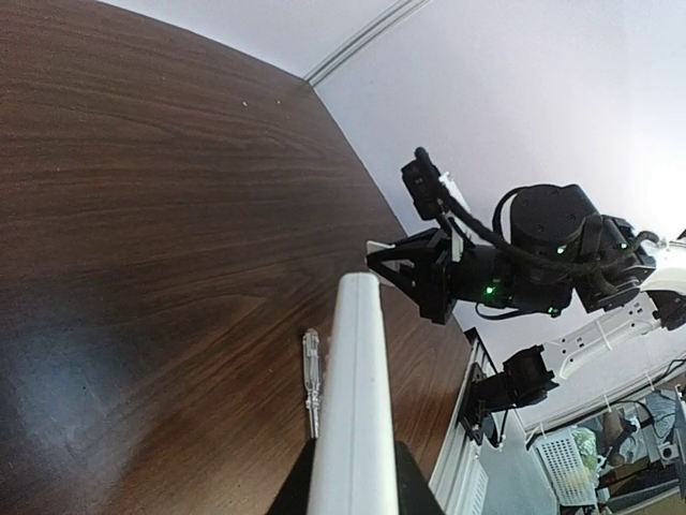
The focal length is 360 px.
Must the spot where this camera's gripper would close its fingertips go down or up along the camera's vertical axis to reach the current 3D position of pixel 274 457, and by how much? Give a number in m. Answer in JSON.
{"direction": "down", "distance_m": 0.083}

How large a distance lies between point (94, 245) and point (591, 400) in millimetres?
930

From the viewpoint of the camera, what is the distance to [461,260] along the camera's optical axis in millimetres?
317

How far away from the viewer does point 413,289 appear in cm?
35.8

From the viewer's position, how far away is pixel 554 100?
0.61 meters

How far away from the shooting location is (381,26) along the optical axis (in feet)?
2.34

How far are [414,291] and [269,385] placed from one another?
0.17m

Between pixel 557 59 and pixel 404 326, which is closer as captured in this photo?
pixel 404 326

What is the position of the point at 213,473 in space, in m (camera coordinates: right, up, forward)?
(-0.086, -0.127, 0.188)

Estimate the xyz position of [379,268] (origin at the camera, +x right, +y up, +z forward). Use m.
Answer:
(0.029, -0.001, 0.382)

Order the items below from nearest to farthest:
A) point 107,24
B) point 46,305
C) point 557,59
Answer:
point 46,305 < point 107,24 < point 557,59

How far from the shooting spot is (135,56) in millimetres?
310

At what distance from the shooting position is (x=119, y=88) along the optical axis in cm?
27.2

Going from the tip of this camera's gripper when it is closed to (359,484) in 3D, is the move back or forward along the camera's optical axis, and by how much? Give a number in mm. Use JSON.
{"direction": "back", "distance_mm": 37}

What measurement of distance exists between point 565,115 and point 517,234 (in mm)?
568

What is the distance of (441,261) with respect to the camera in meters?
0.30

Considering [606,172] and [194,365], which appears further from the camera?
[606,172]

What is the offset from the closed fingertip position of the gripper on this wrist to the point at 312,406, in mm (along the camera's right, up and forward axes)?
(-34, -61, 190)

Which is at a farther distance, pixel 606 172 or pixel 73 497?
pixel 606 172

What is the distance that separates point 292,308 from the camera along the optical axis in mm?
335

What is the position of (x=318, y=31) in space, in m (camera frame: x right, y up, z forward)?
(-0.072, 0.508, 0.660)

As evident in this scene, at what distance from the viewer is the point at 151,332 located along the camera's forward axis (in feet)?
0.68

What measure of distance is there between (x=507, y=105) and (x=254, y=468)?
2.482 feet

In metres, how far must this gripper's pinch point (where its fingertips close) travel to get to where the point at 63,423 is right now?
0.16

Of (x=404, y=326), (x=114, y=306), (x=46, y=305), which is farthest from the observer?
(x=404, y=326)

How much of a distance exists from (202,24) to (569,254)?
59.9 centimetres

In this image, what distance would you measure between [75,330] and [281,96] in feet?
1.78
